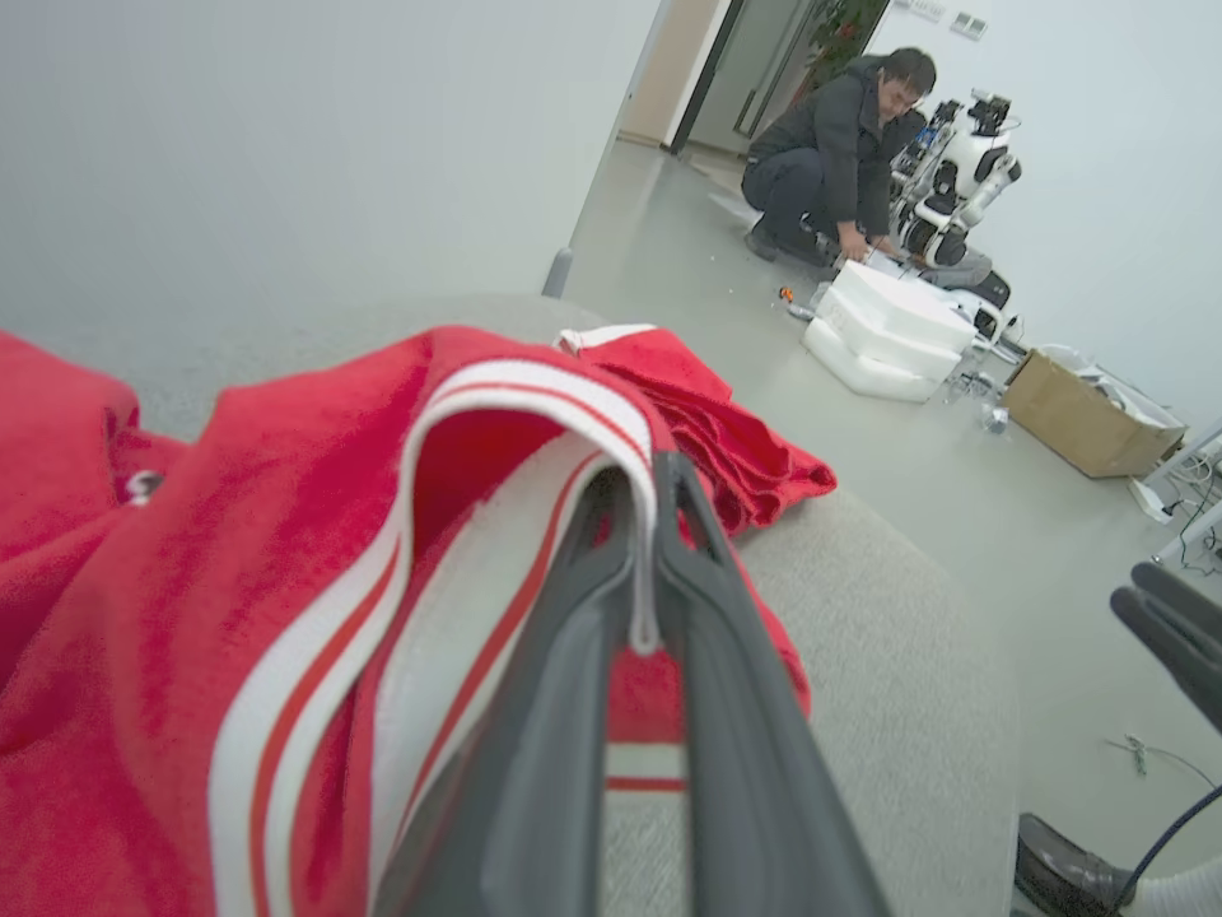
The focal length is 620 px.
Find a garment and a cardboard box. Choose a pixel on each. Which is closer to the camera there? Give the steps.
Garment: at (831, 125), depth ≈ 244.1 cm
Cardboard box: at (1058, 405), depth ≈ 219.1 cm
Compare the depths: 219.1 < 244.1
Closer: cardboard box
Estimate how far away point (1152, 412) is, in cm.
220.3
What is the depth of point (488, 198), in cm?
86.9
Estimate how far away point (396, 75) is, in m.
0.65
